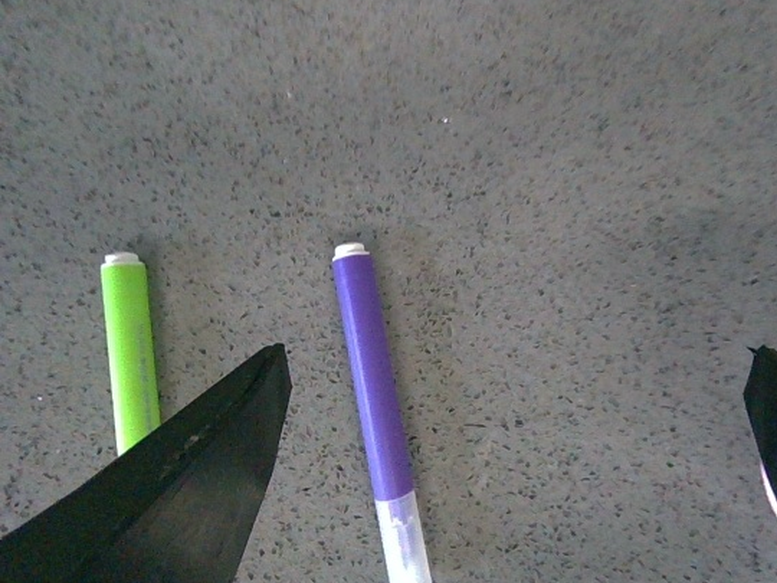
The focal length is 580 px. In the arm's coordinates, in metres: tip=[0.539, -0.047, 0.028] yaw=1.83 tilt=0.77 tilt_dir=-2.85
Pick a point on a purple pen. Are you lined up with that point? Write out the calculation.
Purple pen: at (353, 268)
Going straight down, the gripper lands at: (486, 381)
Gap right in the image ≈ -0.053 m
Gap up in the image ≈ 0.042 m
Image right, in the arm's axes = (cos(yaw), sin(yaw)) = (cos(1.83), sin(1.83)) = (-0.256, 0.967)
Image up, in the arm's axes = (-sin(yaw), cos(yaw)) = (-0.967, -0.256)
Move = gap right × image right + gap up × image up = -0.053 × (-0.256, 0.967) + 0.042 × (-0.967, -0.256) = (-0.027, -0.062) m
New position = tip + move = (0.539, -0.047) + (-0.027, -0.062) = (0.512, -0.109) m
Length of the move = √((-0.027)² + (-0.062)²) = 0.068 m
Lined up (within 0.02 m)? 0.068 ≥ 0.02, so no
